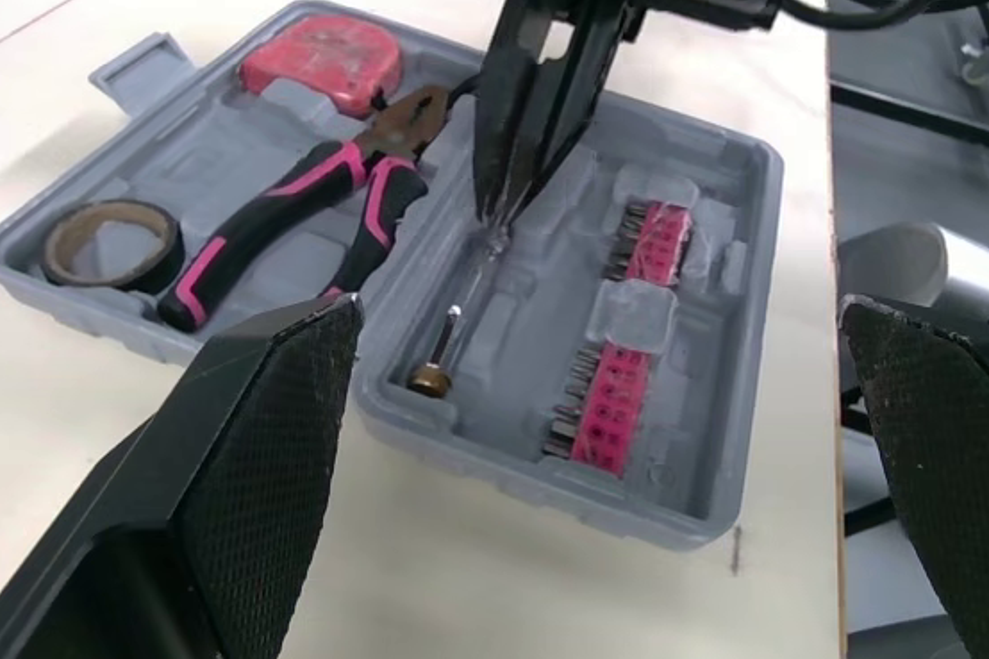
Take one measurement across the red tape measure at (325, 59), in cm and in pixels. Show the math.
True span ≈ 6.3 cm
Opposite edges: (264, 44), (401, 78)
Span in pixels = √((401 - 264)² + (78 - 44)²) = 141 px
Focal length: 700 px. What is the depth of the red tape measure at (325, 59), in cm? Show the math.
Distance from the camera = focal length · true span / span in pixels = 700 · 6.3 / 141 = 31.3 cm
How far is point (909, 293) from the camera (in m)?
0.40
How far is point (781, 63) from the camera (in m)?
0.42
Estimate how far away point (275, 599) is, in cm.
7.0
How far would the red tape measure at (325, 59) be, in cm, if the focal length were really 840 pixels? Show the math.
Distance from the camera = focal length · true span / span in pixels = 840 · 6.3 / 141 = 37.5 cm
